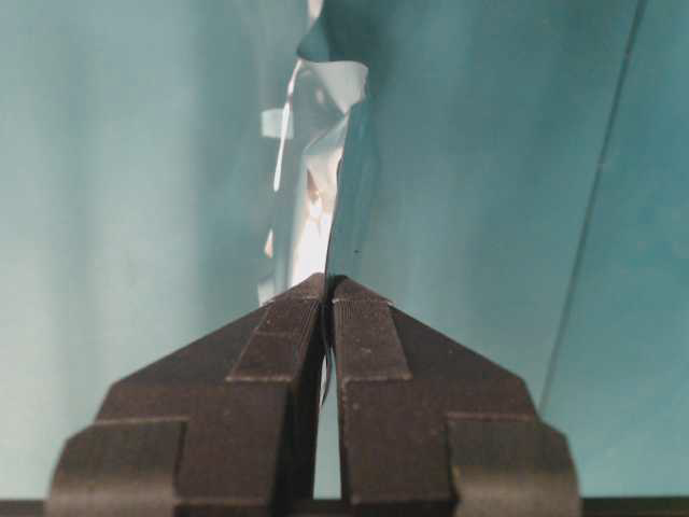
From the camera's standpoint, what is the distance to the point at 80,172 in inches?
11.83

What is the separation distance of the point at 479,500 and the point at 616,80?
284 millimetres

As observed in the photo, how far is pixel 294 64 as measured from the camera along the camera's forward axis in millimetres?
292

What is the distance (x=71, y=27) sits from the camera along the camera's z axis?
0.273m

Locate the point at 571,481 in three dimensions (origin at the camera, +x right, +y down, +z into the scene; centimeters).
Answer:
(2.5, 2.3, 7.7)

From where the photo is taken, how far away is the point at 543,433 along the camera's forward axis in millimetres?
79

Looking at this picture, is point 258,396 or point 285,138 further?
point 285,138

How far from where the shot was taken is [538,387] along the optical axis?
0.393m

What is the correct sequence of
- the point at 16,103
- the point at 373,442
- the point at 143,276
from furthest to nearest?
1. the point at 143,276
2. the point at 16,103
3. the point at 373,442

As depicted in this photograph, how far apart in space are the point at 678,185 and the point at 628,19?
0.090m

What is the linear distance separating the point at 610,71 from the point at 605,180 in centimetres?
5.3

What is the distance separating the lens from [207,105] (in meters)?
0.295

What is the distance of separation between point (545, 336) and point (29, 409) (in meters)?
0.270

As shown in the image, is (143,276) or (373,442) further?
(143,276)

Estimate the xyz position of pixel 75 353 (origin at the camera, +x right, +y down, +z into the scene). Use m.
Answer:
(-0.129, 0.041, 0.341)

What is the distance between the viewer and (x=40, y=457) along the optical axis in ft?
1.185

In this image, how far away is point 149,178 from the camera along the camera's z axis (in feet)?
1.004

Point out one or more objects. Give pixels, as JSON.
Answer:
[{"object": "foil", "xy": [322, 161]}]
